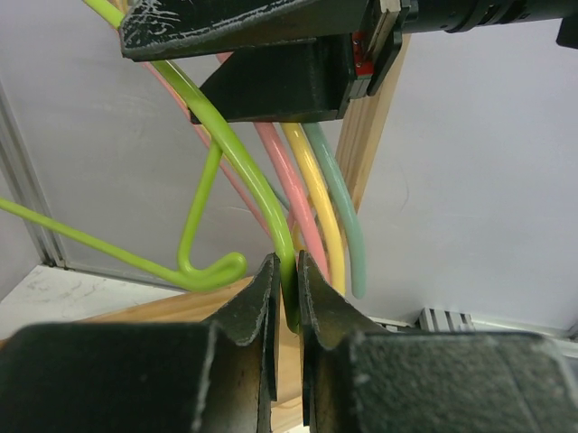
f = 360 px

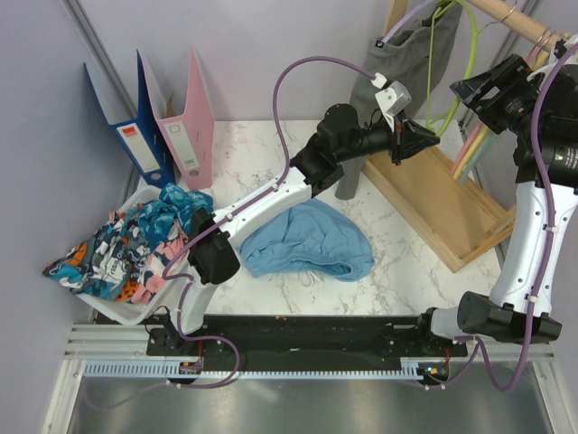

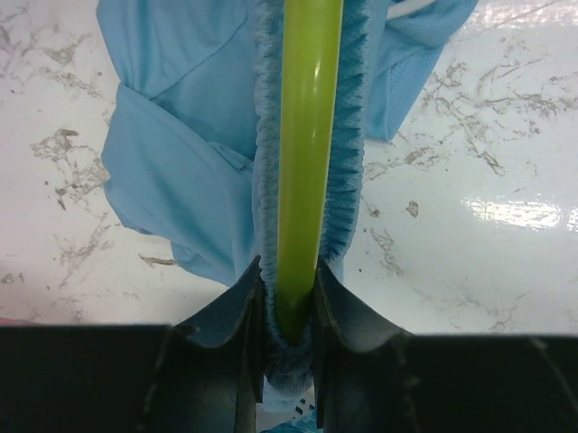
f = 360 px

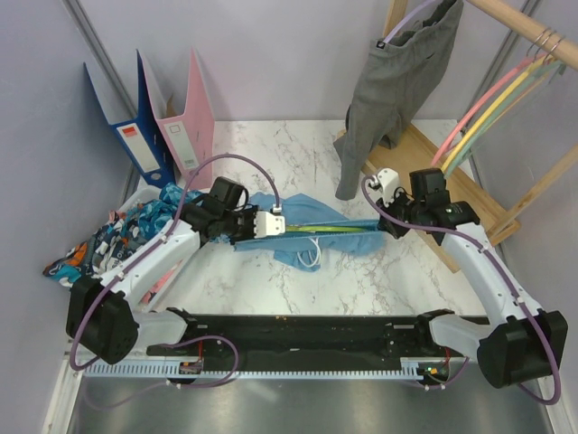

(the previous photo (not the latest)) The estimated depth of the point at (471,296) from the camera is 23.9 cm.
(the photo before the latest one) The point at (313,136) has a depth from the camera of 9.2 cm.
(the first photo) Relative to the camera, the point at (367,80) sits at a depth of 15.6 cm.
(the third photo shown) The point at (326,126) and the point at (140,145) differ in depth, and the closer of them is the point at (326,126).
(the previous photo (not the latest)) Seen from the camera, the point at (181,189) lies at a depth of 26.1 cm.
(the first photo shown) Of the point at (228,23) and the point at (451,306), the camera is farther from the point at (451,306).
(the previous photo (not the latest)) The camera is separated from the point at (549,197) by 21.0 cm.
